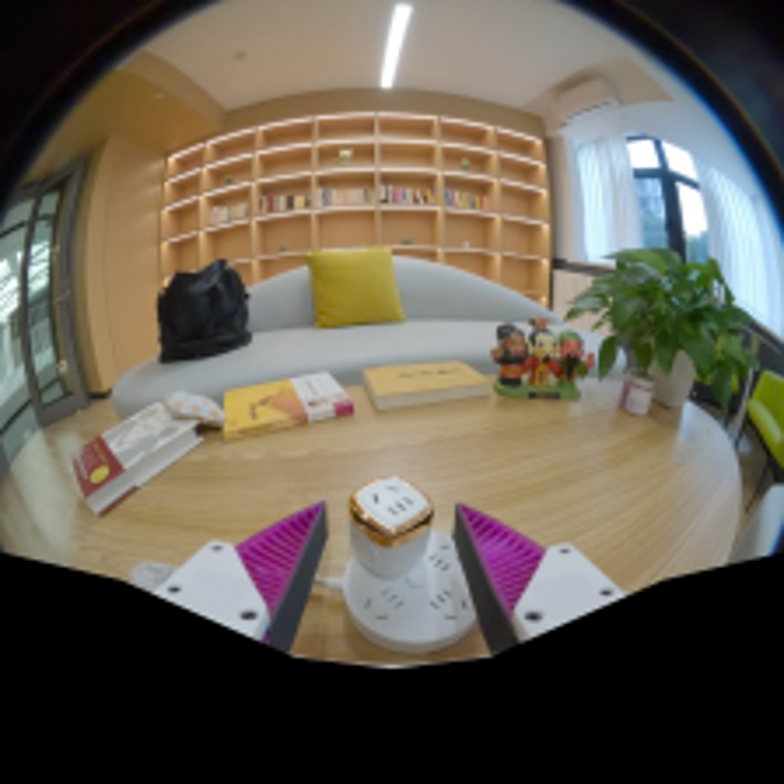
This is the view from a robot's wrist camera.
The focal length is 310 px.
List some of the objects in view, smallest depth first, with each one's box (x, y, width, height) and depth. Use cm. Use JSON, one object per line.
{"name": "yellow book", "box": [224, 371, 130, 70], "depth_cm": 45.9}
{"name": "colorful cartoon figurine", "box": [560, 329, 35, 70], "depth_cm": 48.8}
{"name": "colorful cartoon figurine", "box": [490, 322, 38, 66], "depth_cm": 49.4}
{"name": "yellow book", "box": [364, 360, 126, 50], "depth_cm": 50.3}
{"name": "colorful cartoon figurine", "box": [522, 318, 38, 70], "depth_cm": 50.5}
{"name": "black backpack", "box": [158, 259, 94, 105], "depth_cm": 86.3}
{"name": "yellow pillow", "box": [304, 248, 102, 81], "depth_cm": 127.0}
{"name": "gray sofa", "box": [112, 256, 448, 160], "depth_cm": 142.9}
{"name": "wooden bookshelf", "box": [161, 112, 392, 192], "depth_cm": 247.4}

